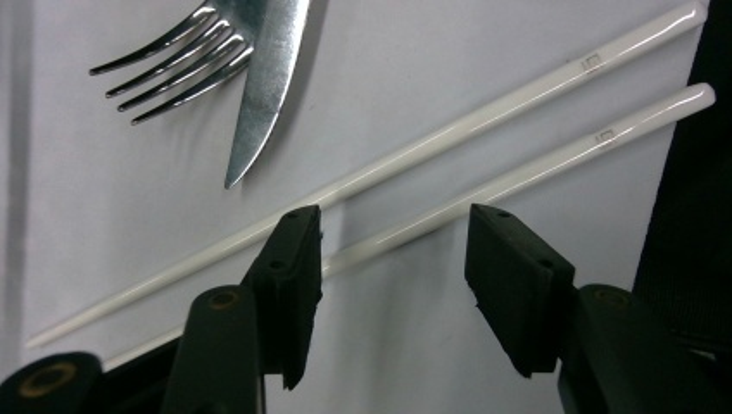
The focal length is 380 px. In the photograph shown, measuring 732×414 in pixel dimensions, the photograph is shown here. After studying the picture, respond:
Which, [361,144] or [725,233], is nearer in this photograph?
[361,144]

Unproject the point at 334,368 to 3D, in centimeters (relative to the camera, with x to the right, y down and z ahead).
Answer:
(-1.1, 5.7, 13.2)

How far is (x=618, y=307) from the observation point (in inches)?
2.48

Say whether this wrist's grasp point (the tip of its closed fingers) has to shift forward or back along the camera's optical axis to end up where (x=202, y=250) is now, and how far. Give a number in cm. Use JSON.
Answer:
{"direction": "forward", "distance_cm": 1.8}

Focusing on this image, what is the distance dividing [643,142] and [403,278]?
8.5 cm

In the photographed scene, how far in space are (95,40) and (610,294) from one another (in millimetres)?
165

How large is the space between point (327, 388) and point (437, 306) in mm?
50

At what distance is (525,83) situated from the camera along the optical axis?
114mm

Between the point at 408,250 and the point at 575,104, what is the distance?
0.07 m

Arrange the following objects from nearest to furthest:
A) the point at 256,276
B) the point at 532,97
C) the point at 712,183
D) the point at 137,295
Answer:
the point at 256,276 < the point at 532,97 < the point at 137,295 < the point at 712,183

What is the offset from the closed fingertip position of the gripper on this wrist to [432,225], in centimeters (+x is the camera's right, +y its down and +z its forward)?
(1.2, -0.2, 0.9)

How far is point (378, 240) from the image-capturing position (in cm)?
12.5

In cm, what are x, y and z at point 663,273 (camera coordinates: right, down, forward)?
(17.3, 3.8, 21.6)

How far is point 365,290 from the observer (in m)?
0.13

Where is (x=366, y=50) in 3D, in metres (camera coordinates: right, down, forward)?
(0.000, -0.050, 0.118)

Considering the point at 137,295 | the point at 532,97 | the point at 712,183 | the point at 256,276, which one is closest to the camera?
the point at 256,276

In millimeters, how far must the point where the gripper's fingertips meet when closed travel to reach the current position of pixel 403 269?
18

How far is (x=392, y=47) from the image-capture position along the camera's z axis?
11.7 cm

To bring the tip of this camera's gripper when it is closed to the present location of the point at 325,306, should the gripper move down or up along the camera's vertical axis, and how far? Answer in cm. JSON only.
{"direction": "down", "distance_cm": 2.7}

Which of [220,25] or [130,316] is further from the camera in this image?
[130,316]

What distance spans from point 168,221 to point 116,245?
0.075 feet

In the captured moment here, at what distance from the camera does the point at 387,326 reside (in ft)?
0.42

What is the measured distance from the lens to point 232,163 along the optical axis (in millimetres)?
122

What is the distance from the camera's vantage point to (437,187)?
0.396ft

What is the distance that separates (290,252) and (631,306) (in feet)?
0.20

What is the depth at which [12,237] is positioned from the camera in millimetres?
139
